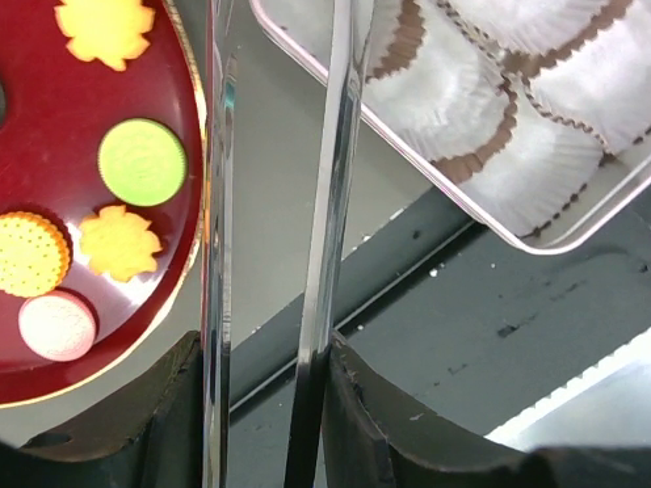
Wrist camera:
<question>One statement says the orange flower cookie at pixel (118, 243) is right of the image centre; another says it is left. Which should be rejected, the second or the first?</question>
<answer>the first</answer>
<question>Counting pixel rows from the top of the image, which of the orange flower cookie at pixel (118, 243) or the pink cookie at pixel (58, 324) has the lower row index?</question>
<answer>the orange flower cookie</answer>
